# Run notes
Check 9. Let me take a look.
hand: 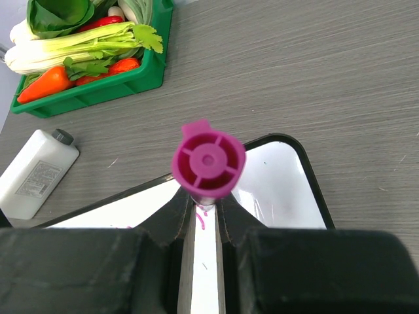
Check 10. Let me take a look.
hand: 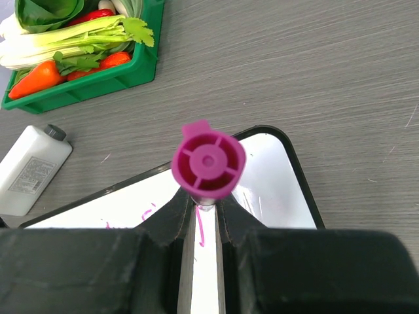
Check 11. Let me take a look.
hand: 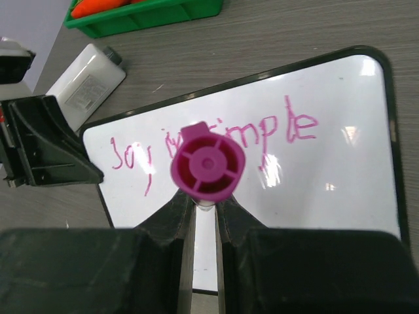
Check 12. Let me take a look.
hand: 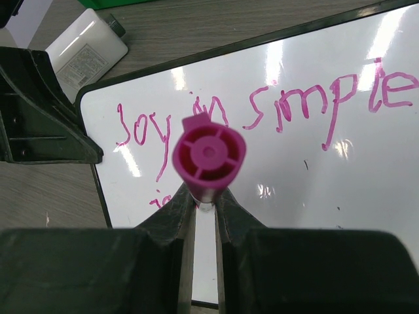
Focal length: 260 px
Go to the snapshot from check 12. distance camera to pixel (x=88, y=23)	14.8 inches.
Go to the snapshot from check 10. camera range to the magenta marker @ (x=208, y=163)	2.5 inches.
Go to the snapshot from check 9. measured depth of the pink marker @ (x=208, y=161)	2.4 inches.
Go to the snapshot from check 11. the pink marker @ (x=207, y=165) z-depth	2.3 inches.
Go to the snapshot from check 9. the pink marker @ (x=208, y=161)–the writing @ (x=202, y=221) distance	6.0 inches.
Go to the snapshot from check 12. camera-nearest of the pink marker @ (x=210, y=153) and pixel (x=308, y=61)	The pink marker @ (x=210, y=153).
